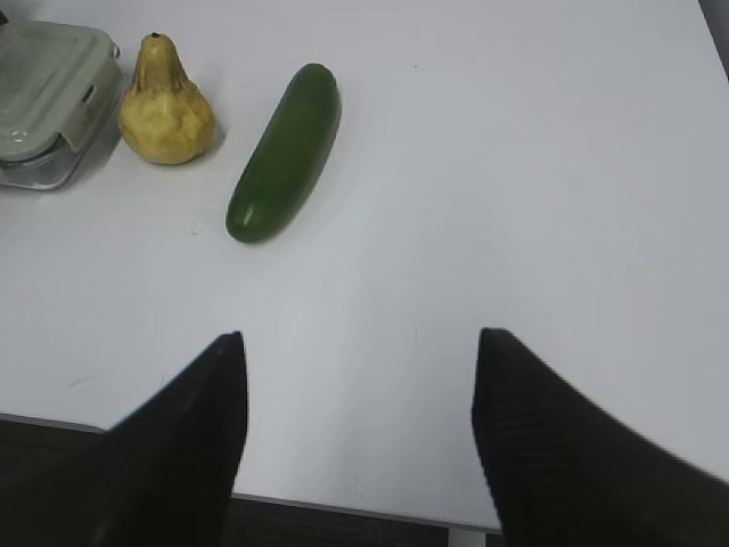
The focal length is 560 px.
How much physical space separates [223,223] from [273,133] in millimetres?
76

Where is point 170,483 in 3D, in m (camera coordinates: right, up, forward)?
(-0.026, -0.031, 0.075)

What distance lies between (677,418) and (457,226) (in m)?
0.18

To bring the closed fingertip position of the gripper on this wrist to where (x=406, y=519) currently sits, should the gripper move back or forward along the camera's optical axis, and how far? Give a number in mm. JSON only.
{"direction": "forward", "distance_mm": 179}

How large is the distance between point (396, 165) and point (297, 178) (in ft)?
0.28

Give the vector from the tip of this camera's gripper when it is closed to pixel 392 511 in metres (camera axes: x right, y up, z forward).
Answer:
(0.015, -0.112, 0.179)

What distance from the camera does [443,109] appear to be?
481mm

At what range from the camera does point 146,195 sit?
0.43 m

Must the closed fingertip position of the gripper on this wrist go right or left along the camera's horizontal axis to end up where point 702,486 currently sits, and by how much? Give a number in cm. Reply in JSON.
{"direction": "right", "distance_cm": 4.1}

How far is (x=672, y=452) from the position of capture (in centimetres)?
31.7

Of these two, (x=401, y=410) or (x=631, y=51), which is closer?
(x=401, y=410)

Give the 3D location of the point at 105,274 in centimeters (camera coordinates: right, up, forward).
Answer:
(-18.0, -1.5, 38.7)

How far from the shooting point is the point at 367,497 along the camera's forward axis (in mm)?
304

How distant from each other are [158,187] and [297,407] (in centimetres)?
21.1

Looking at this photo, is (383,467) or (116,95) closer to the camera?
(383,467)

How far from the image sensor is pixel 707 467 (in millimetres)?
311

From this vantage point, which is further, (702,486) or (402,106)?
(402,106)

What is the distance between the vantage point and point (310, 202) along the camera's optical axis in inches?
16.72

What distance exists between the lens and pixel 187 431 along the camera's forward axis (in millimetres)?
83

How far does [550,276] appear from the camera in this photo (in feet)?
1.26

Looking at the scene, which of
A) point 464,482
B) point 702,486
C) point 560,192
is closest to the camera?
point 702,486

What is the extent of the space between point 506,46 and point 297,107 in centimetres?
22.8

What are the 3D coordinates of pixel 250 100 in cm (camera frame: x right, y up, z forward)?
(-10.2, 13.2, 48.7)

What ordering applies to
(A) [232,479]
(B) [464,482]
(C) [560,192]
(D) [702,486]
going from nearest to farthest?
(D) [702,486]
(A) [232,479]
(B) [464,482]
(C) [560,192]

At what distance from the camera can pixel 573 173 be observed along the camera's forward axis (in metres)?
0.44

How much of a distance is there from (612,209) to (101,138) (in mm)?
406

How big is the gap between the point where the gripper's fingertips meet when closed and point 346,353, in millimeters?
234
